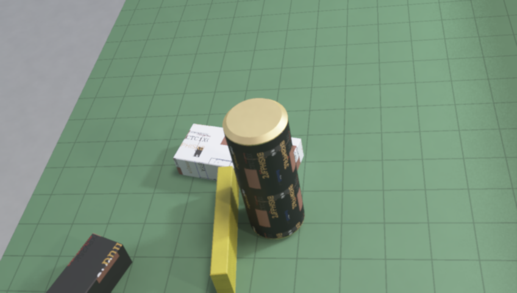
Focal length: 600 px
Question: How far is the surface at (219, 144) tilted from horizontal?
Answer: 0°

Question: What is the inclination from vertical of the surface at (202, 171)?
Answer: 0°

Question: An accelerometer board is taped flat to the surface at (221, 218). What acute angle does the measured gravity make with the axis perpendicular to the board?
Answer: 0°

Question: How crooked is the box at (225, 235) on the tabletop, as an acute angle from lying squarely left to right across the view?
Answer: 90°

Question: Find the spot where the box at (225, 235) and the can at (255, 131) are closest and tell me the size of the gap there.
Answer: 0.012 metres

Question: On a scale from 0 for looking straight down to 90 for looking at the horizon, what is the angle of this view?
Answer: 45°

